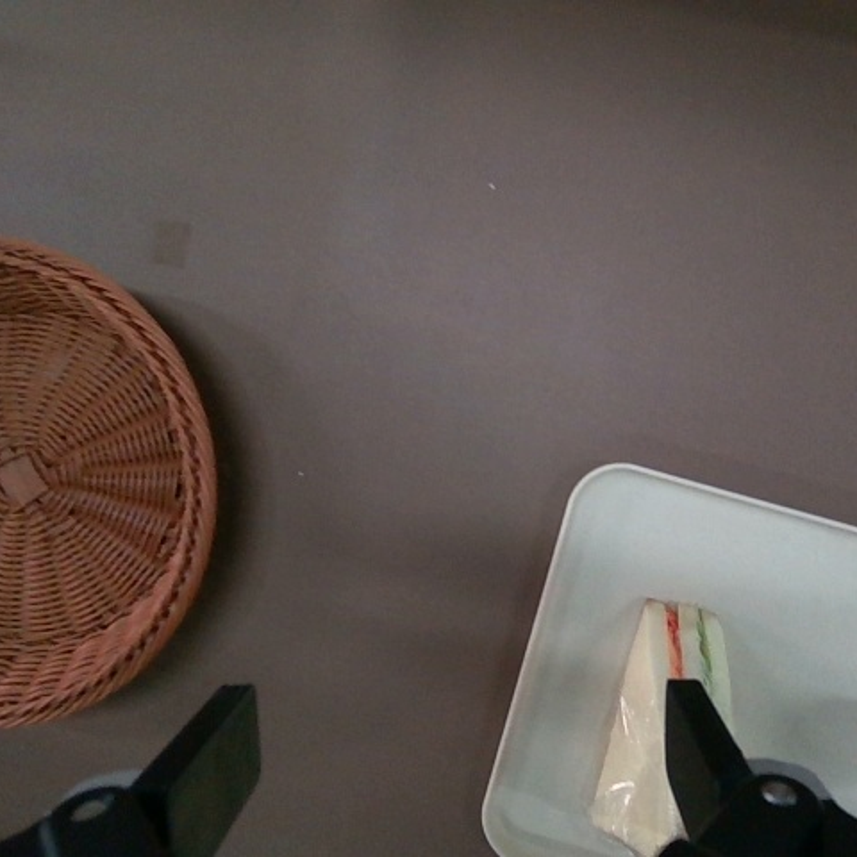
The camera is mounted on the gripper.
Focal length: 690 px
I need the distance between the fingertips and the basket seen at (x=77, y=482). Report lengths in m. Reply in plain English. approx 0.391 m
Measured only along the gripper's pointing direction, how far away from the fingertips is the tray seen at (x=850, y=624) in m? Reply in plain English. About 0.247 m along the axis.
Which way should the end effector shift to line up with the tray seen at (x=850, y=624), left or right? Reply in plain English. From what I can see, right.
